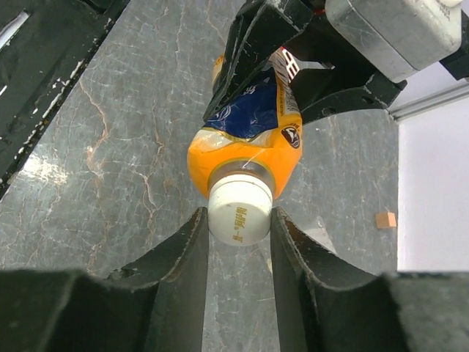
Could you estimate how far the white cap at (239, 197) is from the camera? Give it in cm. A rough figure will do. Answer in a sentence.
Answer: Seen from the camera, the white cap at (239, 197) lies at a depth of 14 cm.
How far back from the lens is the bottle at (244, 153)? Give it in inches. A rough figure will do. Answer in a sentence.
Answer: From the viewpoint of this photo, the bottle at (244, 153) is 6 in away.
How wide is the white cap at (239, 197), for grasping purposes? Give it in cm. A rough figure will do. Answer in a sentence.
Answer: A grasp on the white cap at (239, 197) requires a jaw opening of about 3 cm.
